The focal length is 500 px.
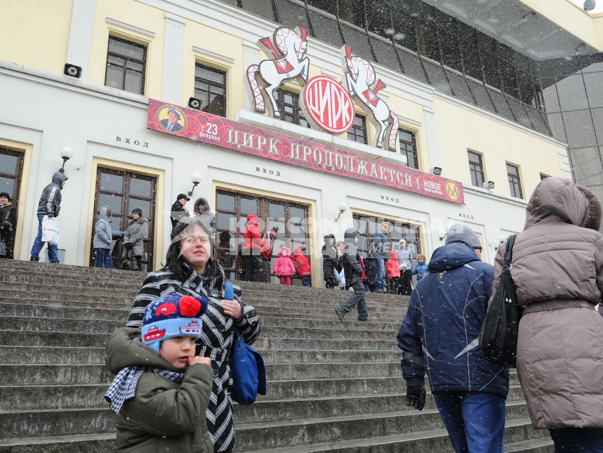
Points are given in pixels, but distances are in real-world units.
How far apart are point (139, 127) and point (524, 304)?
40.9 ft

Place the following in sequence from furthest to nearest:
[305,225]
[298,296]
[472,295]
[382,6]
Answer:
1. [382,6]
2. [305,225]
3. [298,296]
4. [472,295]

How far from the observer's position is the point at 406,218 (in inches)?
707

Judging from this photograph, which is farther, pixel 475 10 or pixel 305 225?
pixel 475 10

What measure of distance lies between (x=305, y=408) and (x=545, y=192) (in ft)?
9.62

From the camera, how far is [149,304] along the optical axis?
208 cm

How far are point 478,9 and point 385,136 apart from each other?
9495 mm

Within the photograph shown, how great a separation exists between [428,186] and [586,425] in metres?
17.1

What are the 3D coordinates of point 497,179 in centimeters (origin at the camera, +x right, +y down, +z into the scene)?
(837, -201, 2146)

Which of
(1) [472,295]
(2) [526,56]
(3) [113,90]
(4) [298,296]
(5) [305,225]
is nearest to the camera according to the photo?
(1) [472,295]

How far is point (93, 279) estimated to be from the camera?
8.37m

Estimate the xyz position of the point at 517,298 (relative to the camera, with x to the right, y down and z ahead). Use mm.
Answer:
(1079, 358, 2493)

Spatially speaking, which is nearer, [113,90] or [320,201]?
[113,90]

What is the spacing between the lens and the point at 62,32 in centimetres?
1308

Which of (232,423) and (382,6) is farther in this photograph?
(382,6)

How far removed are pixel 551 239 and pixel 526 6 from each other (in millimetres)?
23606

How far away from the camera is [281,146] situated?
15.4 metres

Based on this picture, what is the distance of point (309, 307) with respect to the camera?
926 centimetres

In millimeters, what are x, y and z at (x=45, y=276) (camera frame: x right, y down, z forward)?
(-3927, 768, 7803)

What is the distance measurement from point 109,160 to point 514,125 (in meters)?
18.1

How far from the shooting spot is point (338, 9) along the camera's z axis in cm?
1957

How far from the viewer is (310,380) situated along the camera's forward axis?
16.4 ft

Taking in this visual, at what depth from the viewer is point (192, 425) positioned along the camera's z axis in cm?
191
